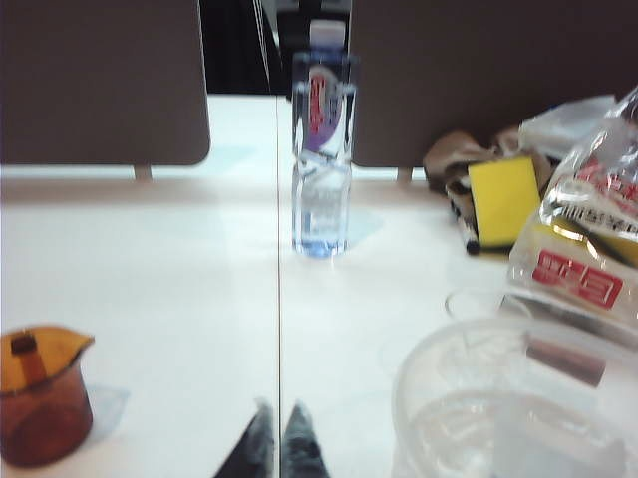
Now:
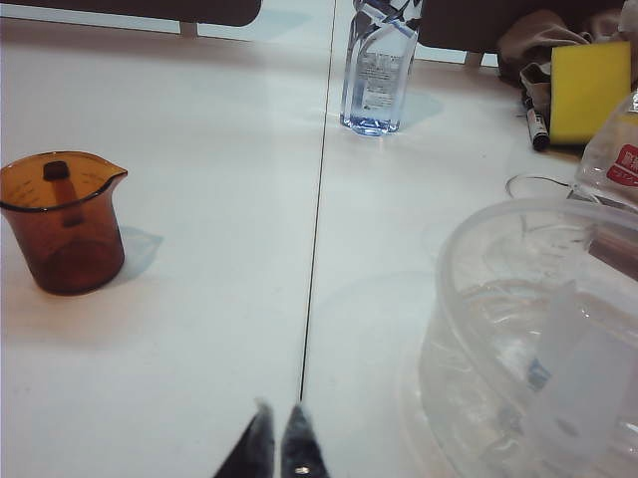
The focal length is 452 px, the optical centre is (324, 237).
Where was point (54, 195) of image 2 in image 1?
[22, 370]
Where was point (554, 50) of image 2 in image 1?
[470, 168]
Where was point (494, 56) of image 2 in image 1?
[422, 169]
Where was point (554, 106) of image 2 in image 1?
[478, 216]
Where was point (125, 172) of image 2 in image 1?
[92, 340]
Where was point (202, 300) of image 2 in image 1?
[173, 455]
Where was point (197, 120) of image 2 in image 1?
[157, 262]
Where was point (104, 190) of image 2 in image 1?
[73, 363]
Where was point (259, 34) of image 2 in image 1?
[211, 170]
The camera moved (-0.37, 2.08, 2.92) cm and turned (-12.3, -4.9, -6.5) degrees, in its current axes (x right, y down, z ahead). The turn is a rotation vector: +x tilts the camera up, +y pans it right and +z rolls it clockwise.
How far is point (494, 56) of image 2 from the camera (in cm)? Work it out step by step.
In image 1: (422, 169)
Lens distortion: small
With the camera's turn undone = (422, 169) rotated by (12.3, 4.9, 6.5) degrees = (484, 77)
Parallax in y = 77 − 56 = 21 px
Pixels from centre = 77 − 237 = -160 px
Depth = (focal length × move down − pixels from centre × move ahead) ÷ parallax = (452 × 2.08 − (-160) × 2.92) ÷ 21 = (940.16 − (-467.2)) ÷ 21 = 1407.36 ÷ 21 = 67.0 cm
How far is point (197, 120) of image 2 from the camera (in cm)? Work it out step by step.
In image 1: (157, 262)
Lens distortion: small
With the camera's turn undone = (157, 262) rotated by (12.3, 4.9, 6.5) degrees = (201, 148)
Parallax in y = 148 − 120 = 28 px
Pixels from centre = 148 − 237 = -89 px
Depth = (focal length × move down − pixels from centre × move ahead) ÷ parallax = (452 × 2.08 − (-89) × 2.92) ÷ 28 = (940.16 − (-259.88)) ÷ 28 = 1200.04 ÷ 28 = 42.9 cm
